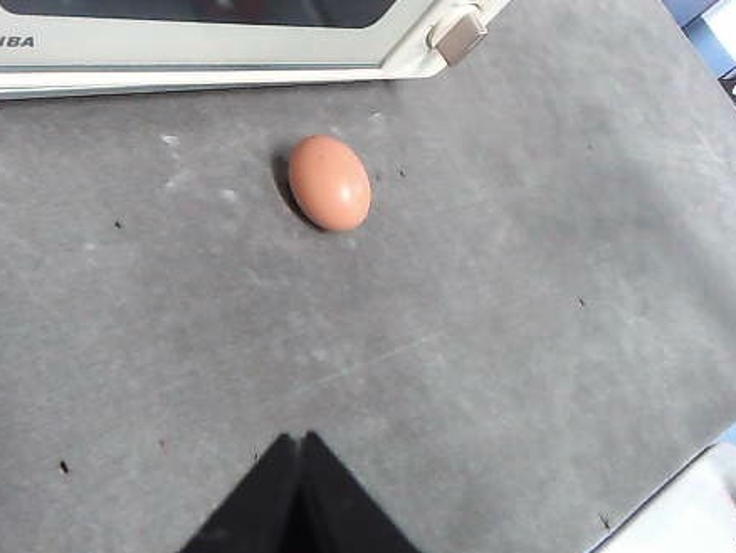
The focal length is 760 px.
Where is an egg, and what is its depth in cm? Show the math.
Pixel: (326, 172)
Edges: (307, 138), (352, 228)
Size in the image = sqrt((352 - 307)^2 + (228 - 138)^2) = 101 px
True size ≈ 5.8 cm
Depth = focal length * true size / size in the image = 760 * 5.8 / 101 = 43.6 cm
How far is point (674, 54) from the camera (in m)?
0.908
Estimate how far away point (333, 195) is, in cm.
43.1
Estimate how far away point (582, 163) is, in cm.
65.9
